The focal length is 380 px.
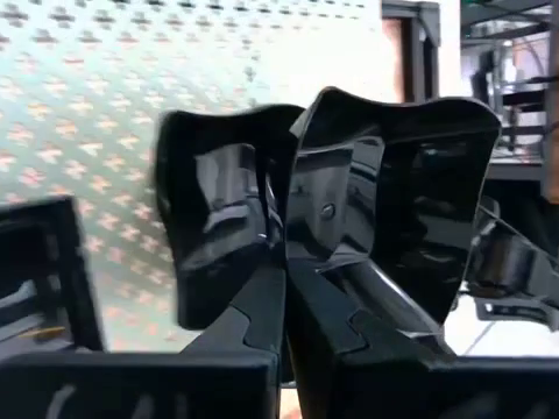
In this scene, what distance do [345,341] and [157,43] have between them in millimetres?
153

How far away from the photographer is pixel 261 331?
0.06 metres

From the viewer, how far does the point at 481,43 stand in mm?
2555

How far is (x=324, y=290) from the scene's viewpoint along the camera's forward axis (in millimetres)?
84

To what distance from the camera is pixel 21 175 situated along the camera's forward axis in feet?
0.44

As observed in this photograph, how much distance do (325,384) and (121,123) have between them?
0.442 ft

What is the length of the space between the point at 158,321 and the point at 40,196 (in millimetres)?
79

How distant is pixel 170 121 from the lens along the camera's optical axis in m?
0.14

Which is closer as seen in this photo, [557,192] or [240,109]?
[240,109]

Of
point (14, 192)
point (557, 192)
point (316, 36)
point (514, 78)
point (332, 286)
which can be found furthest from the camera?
point (514, 78)

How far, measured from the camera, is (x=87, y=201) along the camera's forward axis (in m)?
0.15

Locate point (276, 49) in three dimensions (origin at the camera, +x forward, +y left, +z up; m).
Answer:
(0.212, 0.002, 0.090)

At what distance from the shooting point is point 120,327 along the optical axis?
0.16 metres

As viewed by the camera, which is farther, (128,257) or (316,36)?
(316,36)

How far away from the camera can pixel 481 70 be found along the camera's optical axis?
255.9 cm

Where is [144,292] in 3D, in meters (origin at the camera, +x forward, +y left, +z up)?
(0.171, 0.063, -0.039)

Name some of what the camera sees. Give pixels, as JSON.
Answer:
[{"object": "black plate", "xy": [391, 198]}]

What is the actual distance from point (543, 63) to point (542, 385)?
169.2cm
